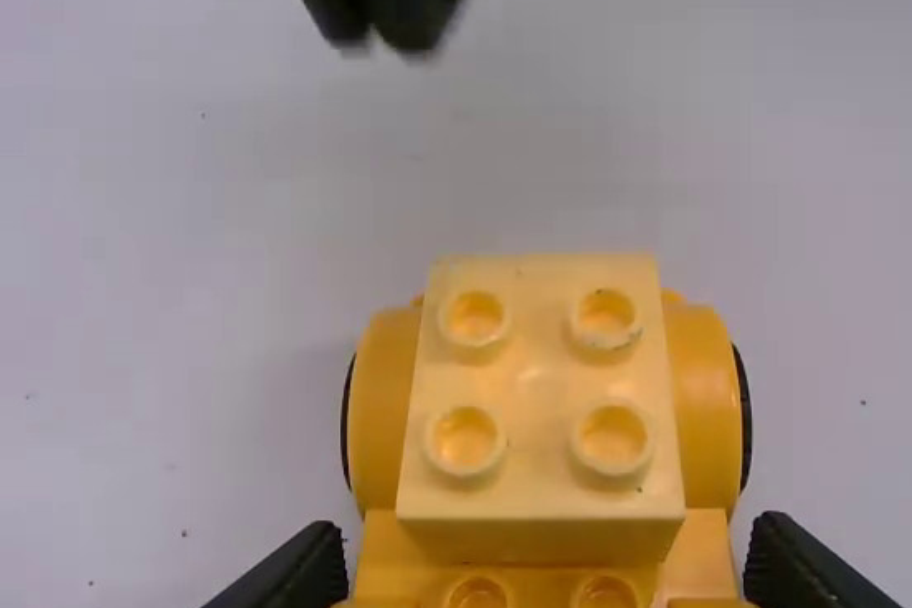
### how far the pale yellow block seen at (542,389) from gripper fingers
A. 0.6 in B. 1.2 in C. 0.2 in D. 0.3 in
B

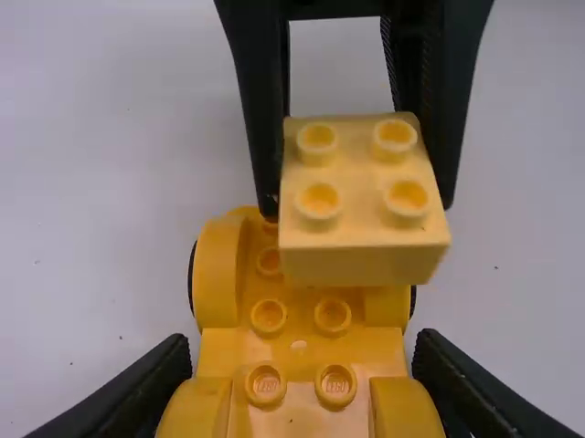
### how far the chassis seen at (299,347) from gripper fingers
0.3 in.

